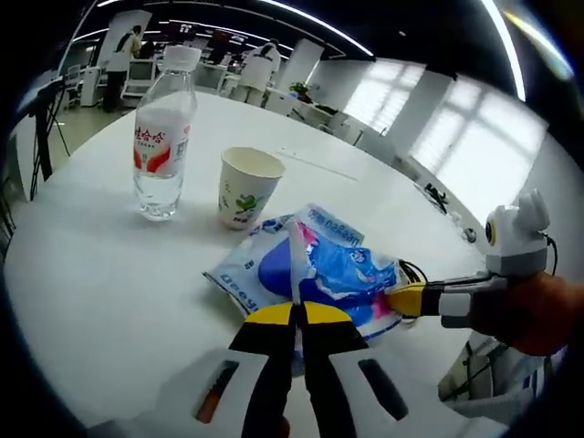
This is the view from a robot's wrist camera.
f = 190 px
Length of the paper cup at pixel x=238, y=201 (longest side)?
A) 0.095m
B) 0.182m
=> A
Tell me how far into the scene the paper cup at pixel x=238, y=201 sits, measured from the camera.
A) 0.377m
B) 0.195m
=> B
